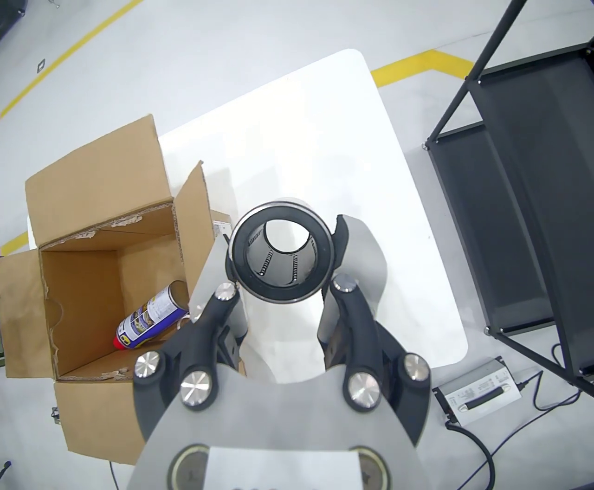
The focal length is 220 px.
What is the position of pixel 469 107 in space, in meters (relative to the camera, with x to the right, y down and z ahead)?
(0.834, -0.589, 0.920)

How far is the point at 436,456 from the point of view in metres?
0.800

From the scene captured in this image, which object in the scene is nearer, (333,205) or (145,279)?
(333,205)

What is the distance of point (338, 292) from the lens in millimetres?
85

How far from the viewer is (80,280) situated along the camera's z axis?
1.402 feet

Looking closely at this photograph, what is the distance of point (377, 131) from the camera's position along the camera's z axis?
39.0 centimetres

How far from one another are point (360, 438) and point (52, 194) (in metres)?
0.505

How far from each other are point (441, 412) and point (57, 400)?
119.5 centimetres

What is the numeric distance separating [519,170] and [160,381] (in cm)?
78.8

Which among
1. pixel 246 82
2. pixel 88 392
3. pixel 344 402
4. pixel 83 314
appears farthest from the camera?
pixel 246 82

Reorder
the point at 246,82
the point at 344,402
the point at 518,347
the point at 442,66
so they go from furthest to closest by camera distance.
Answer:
the point at 246,82
the point at 442,66
the point at 518,347
the point at 344,402

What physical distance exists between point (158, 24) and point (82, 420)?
6.967ft

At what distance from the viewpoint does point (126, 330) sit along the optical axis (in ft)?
1.365

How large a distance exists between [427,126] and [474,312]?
0.824m

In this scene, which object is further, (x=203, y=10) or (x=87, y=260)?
(x=203, y=10)

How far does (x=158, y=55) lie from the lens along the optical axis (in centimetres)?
137.9

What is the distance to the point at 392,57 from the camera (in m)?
0.998

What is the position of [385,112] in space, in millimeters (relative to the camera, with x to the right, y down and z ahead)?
(181, -226, 387)

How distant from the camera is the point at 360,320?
0.076 meters

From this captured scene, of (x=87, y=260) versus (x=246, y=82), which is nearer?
(x=87, y=260)

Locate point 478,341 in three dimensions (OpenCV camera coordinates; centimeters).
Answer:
(78.8, 42.1, 83.8)

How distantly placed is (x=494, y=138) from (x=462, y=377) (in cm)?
87.2

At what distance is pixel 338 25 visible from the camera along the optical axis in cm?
108.0
